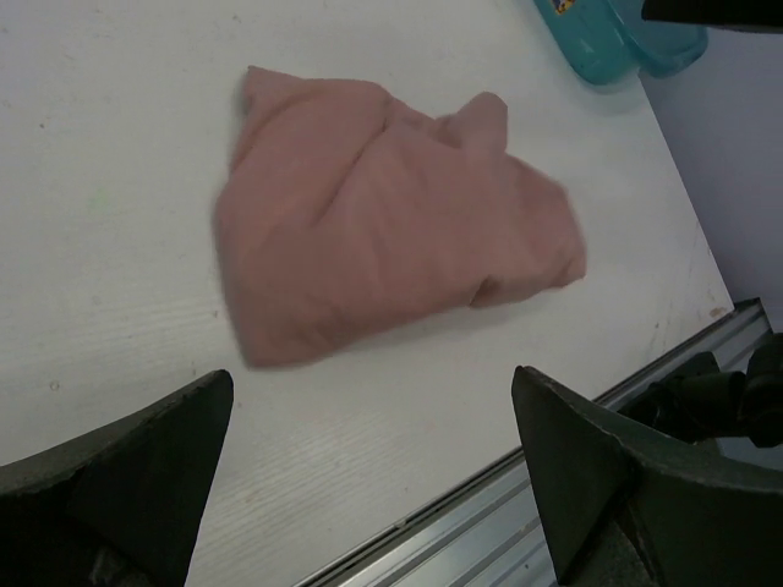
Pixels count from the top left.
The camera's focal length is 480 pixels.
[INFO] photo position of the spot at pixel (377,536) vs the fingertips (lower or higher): lower
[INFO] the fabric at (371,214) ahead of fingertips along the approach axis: 5 in
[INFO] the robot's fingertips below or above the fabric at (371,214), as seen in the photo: below
